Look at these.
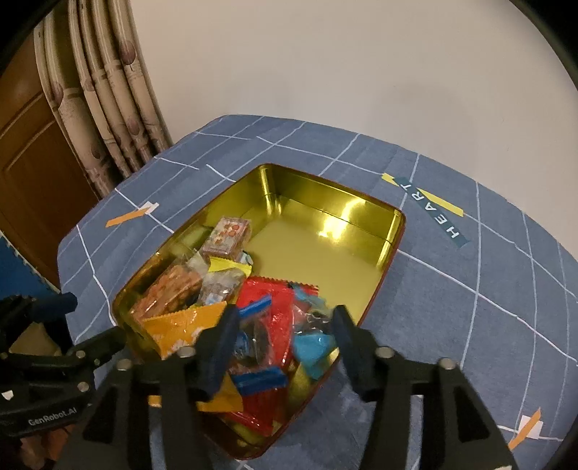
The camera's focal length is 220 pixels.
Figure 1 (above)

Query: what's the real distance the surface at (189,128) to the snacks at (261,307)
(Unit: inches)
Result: 34 inches.
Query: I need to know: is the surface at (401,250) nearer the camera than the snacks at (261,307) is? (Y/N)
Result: N.
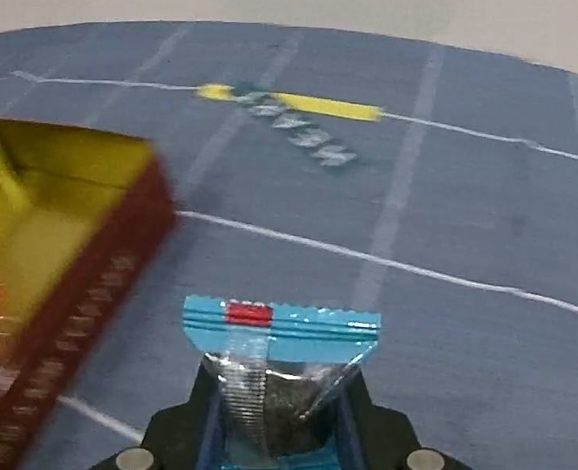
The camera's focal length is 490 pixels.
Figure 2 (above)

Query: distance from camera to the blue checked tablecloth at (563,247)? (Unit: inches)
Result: 9 inches.
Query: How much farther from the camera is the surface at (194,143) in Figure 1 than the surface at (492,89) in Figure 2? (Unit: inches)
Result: 5 inches.
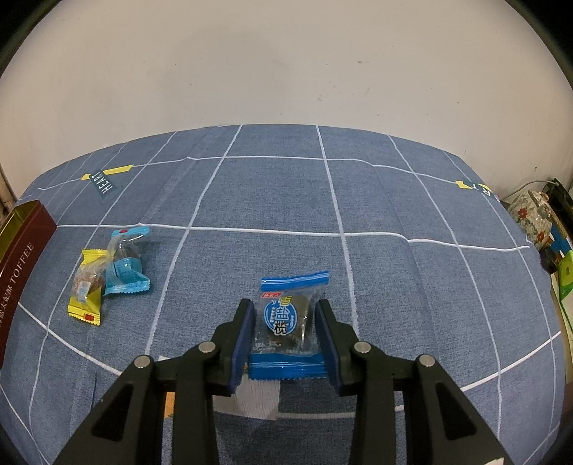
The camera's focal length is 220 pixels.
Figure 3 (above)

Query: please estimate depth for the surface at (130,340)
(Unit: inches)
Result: 4 inches.
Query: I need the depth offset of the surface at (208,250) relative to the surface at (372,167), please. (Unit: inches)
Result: -3 inches.
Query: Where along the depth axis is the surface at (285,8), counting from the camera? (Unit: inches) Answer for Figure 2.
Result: 17 inches.
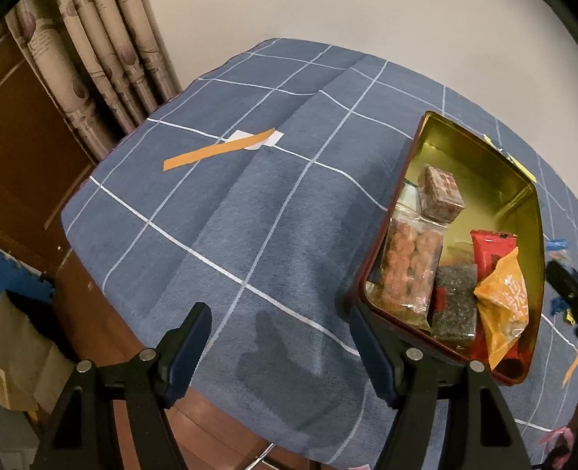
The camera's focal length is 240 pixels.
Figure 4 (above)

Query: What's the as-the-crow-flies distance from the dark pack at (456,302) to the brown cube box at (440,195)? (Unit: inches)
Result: 3 inches.
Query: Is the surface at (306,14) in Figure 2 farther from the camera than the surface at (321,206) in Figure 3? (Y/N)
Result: Y.
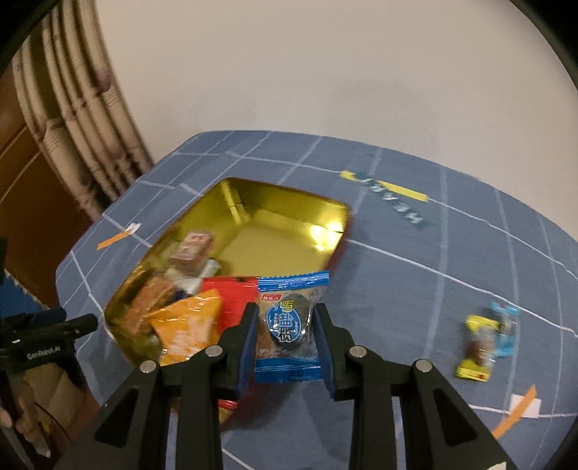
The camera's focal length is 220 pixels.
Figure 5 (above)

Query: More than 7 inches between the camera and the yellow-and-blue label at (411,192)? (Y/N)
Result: Y.
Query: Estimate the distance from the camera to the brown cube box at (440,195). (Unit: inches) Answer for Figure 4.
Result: 6 inches.
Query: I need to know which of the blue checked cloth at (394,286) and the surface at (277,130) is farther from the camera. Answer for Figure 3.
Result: The surface at (277,130).
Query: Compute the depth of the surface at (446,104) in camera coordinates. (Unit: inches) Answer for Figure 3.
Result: 10 inches.
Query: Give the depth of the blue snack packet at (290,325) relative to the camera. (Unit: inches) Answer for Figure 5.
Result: 4 inches.
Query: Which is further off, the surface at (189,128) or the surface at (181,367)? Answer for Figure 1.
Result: The surface at (189,128).
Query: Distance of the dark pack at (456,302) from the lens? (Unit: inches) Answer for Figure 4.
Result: 5 inches.
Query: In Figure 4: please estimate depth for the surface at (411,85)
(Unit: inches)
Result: 13 inches.
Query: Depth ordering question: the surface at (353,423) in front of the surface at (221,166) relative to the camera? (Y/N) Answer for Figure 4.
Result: Y.
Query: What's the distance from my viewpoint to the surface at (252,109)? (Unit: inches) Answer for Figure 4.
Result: 11 inches.
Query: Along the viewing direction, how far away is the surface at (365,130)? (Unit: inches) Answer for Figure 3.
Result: 13 inches.
